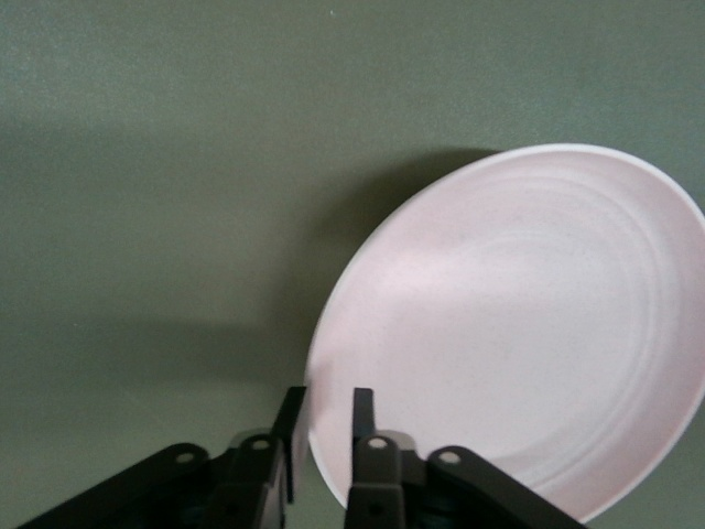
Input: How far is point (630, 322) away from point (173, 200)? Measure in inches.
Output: 8.7 in.
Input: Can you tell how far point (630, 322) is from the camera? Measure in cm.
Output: 20.9 cm.
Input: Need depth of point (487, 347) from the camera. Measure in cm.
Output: 20.4 cm.
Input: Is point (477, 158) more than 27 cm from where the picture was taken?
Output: No.
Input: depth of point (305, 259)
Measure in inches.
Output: 7.5 in.
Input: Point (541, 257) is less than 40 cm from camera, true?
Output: Yes.
